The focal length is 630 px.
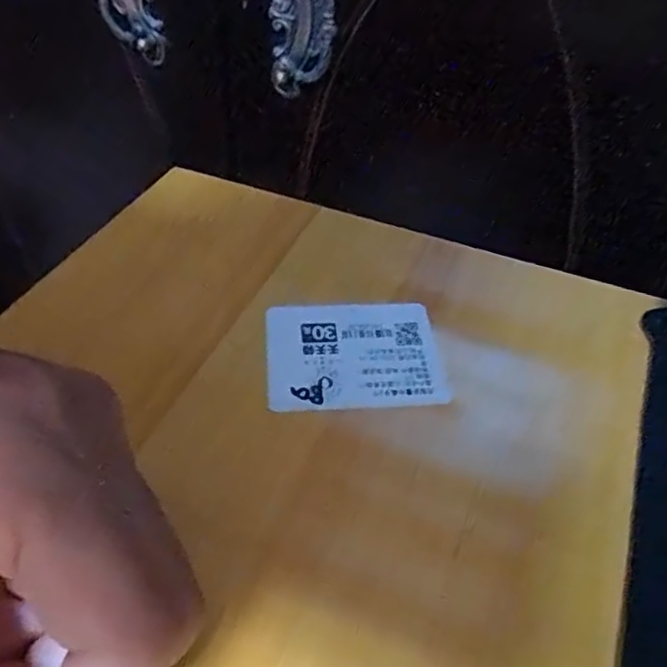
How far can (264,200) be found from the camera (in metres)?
0.285

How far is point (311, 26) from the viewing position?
361 millimetres

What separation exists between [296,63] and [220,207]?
0.496ft

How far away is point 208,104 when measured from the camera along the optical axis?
0.427 meters

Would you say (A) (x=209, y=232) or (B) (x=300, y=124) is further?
(B) (x=300, y=124)

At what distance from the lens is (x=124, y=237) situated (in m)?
0.260

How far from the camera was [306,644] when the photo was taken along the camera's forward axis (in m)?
0.150

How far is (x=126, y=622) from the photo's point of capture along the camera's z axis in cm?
10.1

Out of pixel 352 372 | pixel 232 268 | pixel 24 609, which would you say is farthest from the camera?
pixel 232 268

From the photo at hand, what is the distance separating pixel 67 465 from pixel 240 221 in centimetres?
18.0

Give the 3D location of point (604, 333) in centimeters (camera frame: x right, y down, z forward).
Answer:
(18.5, 0.0, 42.5)

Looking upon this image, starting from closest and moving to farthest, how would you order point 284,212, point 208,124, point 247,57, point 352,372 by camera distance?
point 352,372
point 284,212
point 247,57
point 208,124

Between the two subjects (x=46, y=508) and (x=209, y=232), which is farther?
(x=209, y=232)

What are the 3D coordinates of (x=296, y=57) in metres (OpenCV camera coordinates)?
(-0.022, -0.164, 0.383)

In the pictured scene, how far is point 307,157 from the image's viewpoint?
0.428 m

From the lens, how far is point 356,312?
0.768 ft

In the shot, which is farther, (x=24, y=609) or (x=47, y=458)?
(x=24, y=609)

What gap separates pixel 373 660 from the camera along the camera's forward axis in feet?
0.486

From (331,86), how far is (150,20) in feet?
0.413

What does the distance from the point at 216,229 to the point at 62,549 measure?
0.609ft

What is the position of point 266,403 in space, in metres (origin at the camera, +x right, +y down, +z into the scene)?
(-0.021, 0.022, 0.200)

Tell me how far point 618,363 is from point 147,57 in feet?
1.239

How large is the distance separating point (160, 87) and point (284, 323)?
0.285 m
